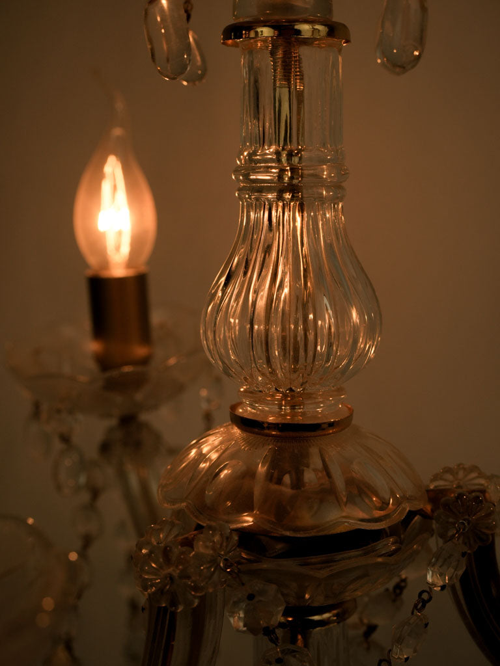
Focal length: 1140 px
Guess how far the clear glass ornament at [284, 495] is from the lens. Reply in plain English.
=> The range from the camera to the clear glass ornament at [284, 495] is 441 mm.
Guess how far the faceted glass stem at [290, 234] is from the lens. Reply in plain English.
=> The range from the camera to the faceted glass stem at [290, 234] is 460 mm.
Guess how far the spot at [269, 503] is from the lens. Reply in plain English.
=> The range from the camera to the spot at [269, 503] is 440 mm.
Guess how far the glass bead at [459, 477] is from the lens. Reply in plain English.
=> The range from the camera to the glass bead at [459, 477] is 490 mm.
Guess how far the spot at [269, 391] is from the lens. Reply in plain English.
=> The range from the camera to the spot at [269, 391] is 472 mm.
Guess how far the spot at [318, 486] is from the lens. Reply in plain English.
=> The range from the camera to the spot at [318, 486] is 443 mm.
